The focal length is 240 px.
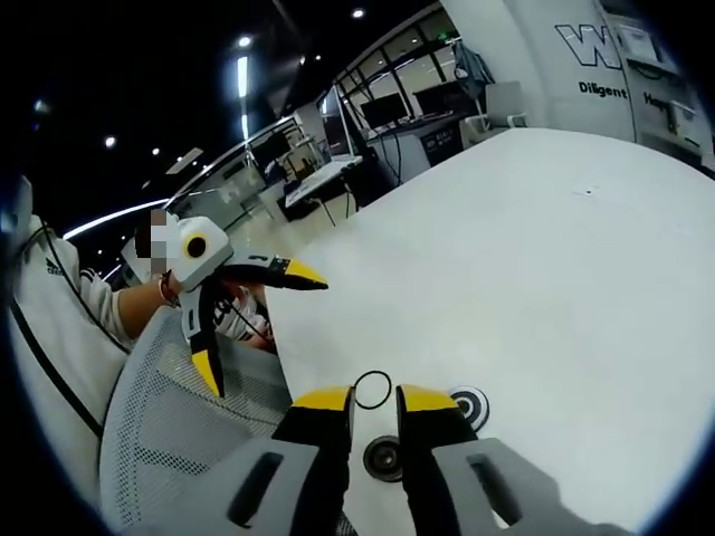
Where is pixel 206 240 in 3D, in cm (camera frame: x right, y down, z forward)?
(-16.9, -3.7, 20.5)

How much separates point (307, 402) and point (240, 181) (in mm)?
5750

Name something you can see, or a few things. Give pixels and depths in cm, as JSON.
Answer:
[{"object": "wheel", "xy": [383, 457], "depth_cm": 14.6}]

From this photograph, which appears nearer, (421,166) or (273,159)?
(421,166)

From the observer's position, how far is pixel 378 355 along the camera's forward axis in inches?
9.97

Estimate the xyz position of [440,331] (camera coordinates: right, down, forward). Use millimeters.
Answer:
(78, 60, 242)

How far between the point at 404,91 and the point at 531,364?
438.2 centimetres

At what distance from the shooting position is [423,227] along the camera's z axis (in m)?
0.417

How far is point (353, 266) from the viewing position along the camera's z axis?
0.418 metres

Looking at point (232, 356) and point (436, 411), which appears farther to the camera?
point (232, 356)

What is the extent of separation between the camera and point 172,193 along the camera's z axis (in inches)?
152.70

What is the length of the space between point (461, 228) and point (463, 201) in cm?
10.2

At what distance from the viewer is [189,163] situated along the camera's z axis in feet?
11.414

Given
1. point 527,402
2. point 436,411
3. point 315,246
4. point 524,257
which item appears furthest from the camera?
point 315,246

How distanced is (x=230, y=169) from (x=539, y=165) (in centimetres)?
571.0

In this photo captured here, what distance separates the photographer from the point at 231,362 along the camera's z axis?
262 mm

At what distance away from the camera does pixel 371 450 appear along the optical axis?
0.511 feet

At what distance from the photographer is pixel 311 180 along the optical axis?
759 mm
